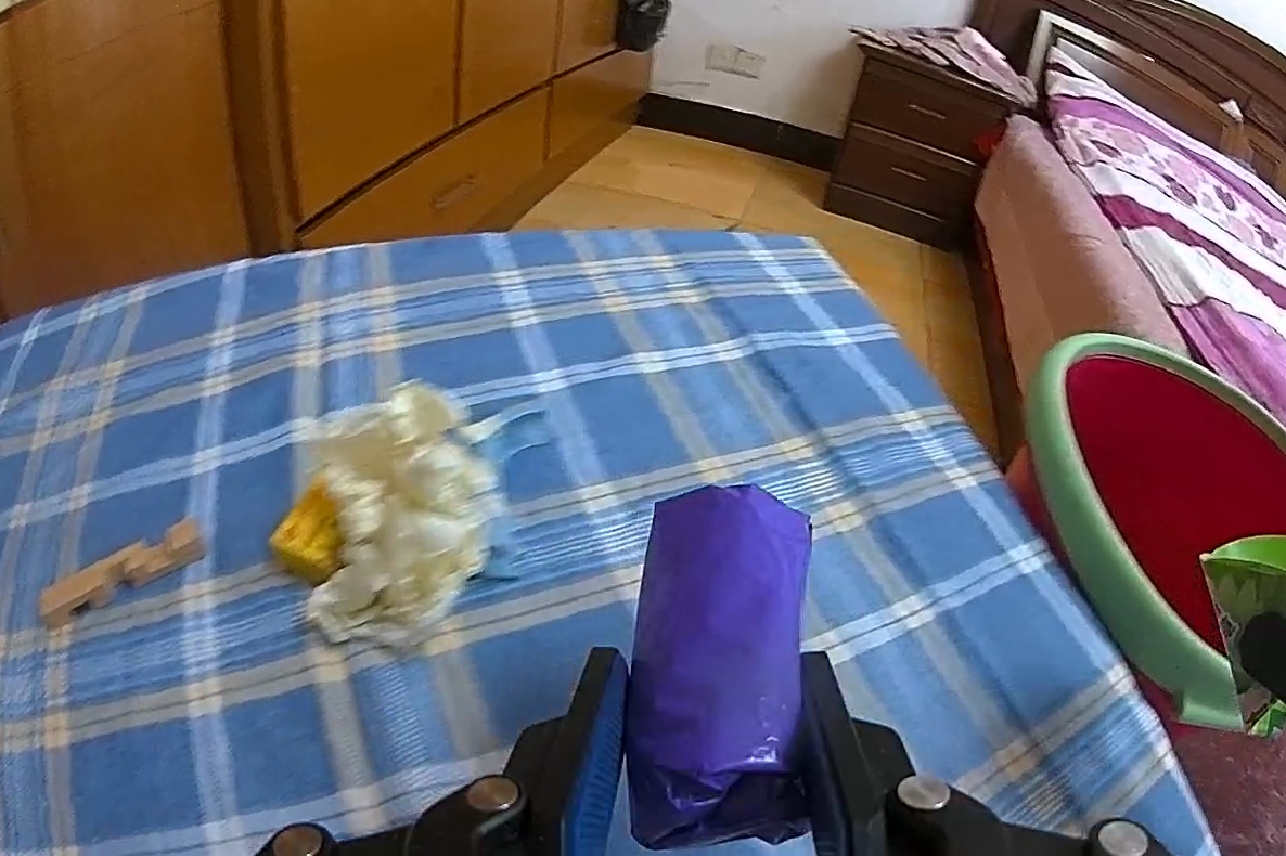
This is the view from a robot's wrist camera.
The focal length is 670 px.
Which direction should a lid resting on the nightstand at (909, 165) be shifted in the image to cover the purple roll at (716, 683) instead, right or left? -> left
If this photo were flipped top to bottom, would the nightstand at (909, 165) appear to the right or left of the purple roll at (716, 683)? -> right
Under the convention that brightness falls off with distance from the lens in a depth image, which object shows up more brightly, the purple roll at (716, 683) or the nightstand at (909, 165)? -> the purple roll
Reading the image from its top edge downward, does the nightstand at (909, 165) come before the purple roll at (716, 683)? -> yes
